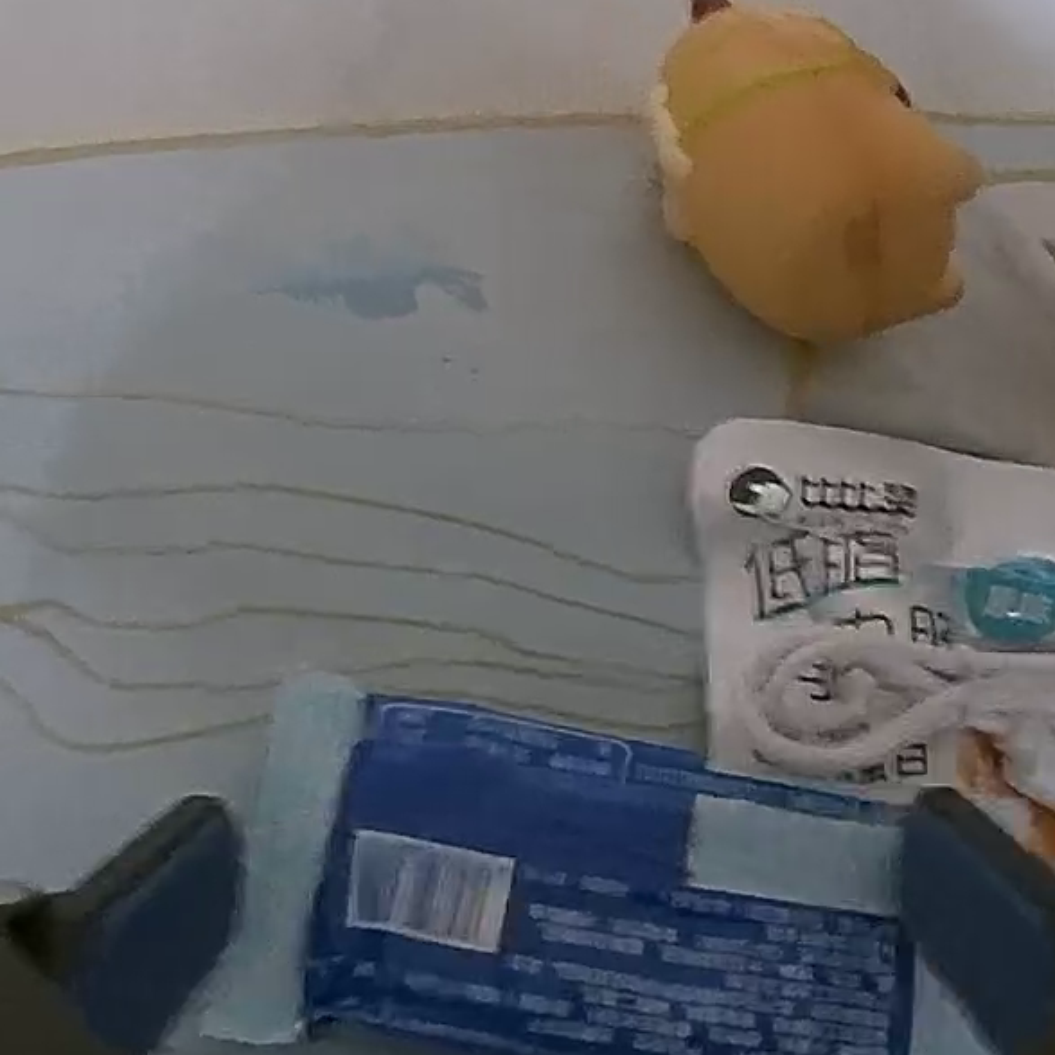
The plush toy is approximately 4.8 centimetres in width.
